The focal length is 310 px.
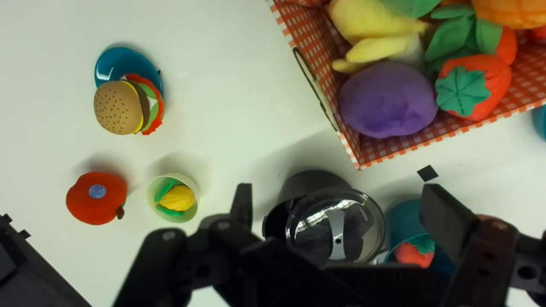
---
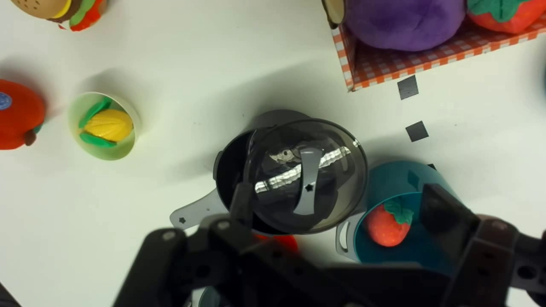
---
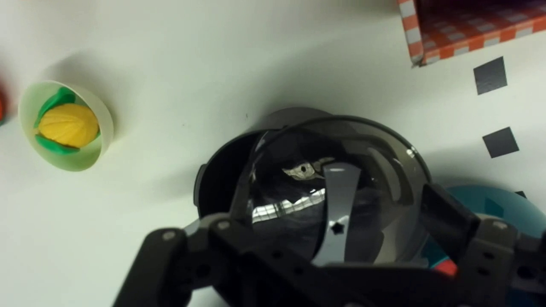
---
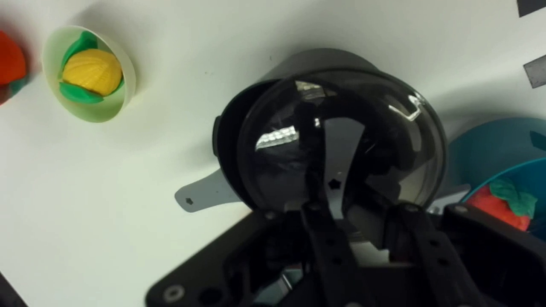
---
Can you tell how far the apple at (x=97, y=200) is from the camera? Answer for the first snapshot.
Roughly 440 mm
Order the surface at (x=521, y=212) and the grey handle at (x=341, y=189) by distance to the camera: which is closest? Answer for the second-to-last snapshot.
The grey handle at (x=341, y=189)
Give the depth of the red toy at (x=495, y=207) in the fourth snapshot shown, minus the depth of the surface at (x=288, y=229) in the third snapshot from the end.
-71 mm
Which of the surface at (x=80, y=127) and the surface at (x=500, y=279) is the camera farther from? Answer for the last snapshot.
The surface at (x=80, y=127)
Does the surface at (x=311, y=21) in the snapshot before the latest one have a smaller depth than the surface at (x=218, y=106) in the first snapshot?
Yes
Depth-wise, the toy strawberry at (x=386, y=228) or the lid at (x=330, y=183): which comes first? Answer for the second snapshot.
The lid
